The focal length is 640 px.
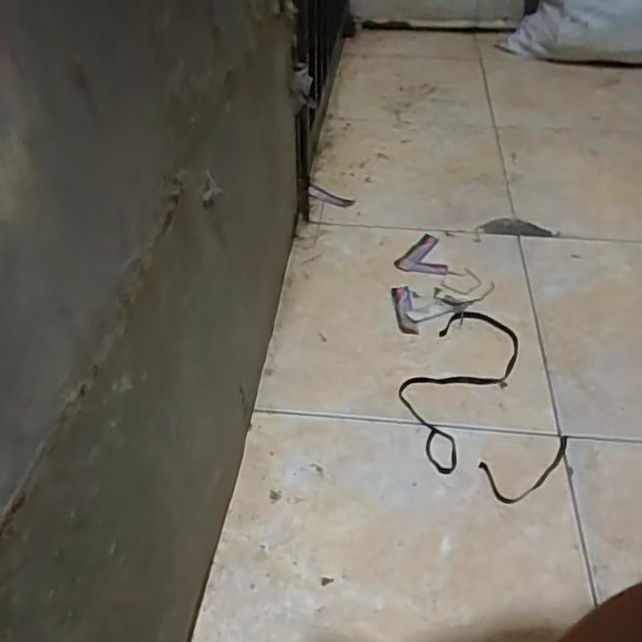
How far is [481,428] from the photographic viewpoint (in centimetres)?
72.6

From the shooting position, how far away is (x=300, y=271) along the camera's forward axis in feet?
3.09

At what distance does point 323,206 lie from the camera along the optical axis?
3.539ft

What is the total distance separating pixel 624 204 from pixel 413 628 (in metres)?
0.85

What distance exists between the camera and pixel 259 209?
696 mm

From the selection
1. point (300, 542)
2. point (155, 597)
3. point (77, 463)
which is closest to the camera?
point (77, 463)

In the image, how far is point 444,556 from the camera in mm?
610

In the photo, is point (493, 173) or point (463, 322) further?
point (493, 173)

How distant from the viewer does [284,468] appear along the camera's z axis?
0.68 metres

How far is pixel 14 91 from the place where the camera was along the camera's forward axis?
0.22 metres

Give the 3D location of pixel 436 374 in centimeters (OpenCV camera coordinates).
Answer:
(14.1, 6.5, 78.5)

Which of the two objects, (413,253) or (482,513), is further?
(413,253)

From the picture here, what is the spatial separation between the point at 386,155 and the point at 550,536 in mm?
827

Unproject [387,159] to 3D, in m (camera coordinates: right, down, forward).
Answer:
(0.128, -0.312, 1.244)

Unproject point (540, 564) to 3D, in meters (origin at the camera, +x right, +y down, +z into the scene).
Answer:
(0.207, 0.229, 0.607)

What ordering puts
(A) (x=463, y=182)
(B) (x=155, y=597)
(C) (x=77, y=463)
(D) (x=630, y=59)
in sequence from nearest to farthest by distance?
(C) (x=77, y=463) < (B) (x=155, y=597) < (A) (x=463, y=182) < (D) (x=630, y=59)

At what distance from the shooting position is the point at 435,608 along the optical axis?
569 mm

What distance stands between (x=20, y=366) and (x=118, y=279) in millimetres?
92

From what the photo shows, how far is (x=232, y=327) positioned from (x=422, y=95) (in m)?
1.05

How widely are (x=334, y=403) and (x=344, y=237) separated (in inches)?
13.63

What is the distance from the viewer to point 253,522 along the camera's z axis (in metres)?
0.64

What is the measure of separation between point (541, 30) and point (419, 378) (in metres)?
1.25

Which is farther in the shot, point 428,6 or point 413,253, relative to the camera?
point 428,6
